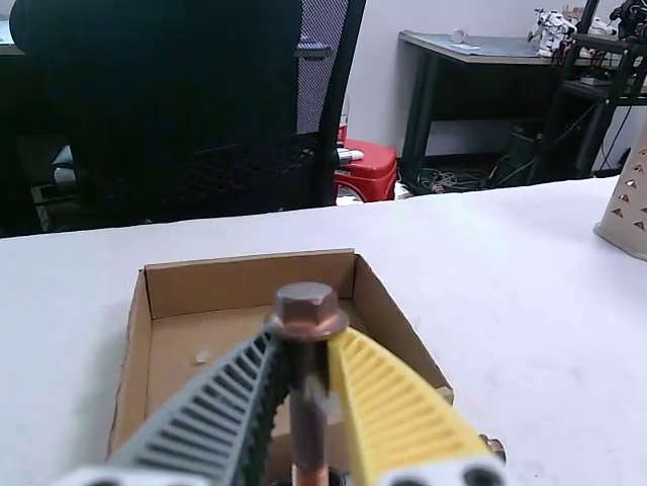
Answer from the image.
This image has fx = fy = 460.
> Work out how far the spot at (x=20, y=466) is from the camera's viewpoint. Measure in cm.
21.6 centimetres, roughly.
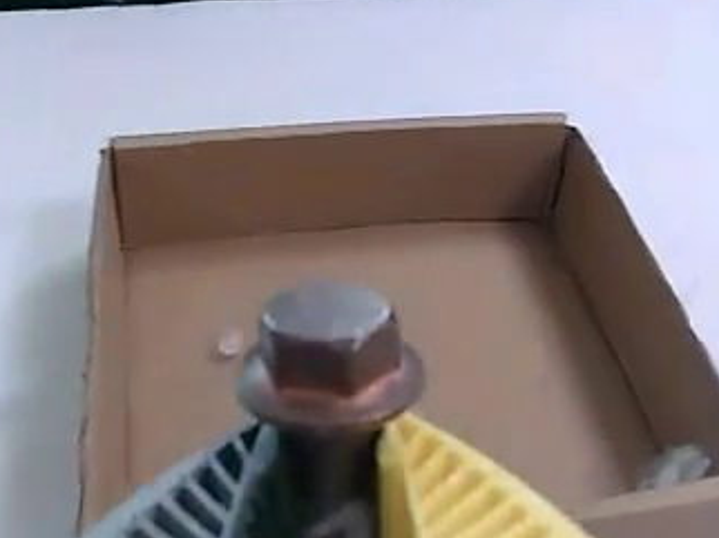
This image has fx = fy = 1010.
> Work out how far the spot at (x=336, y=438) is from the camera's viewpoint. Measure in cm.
11.2 centimetres, roughly.
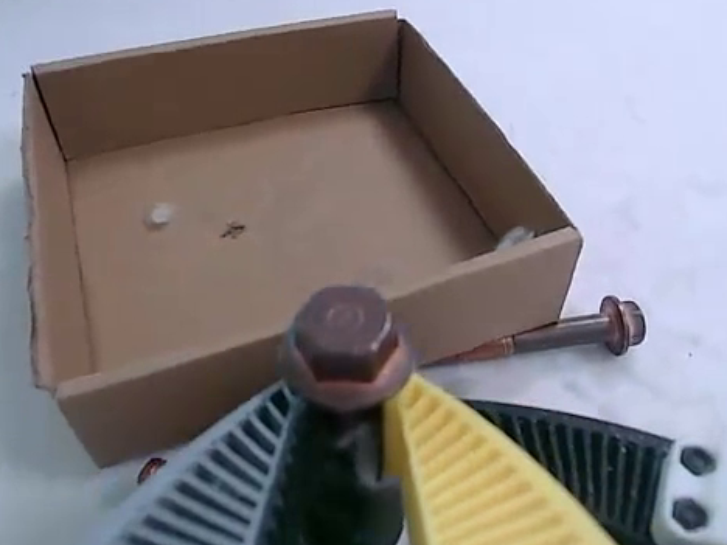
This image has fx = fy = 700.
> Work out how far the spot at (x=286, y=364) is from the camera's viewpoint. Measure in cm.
11.6 centimetres, roughly.
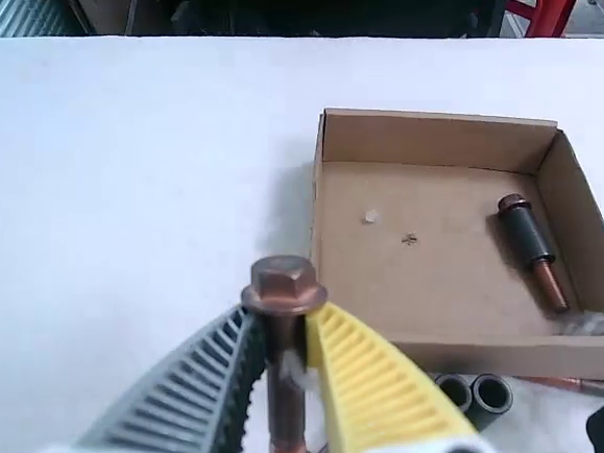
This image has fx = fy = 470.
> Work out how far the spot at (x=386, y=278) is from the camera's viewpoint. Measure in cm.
30.7 centimetres, roughly.
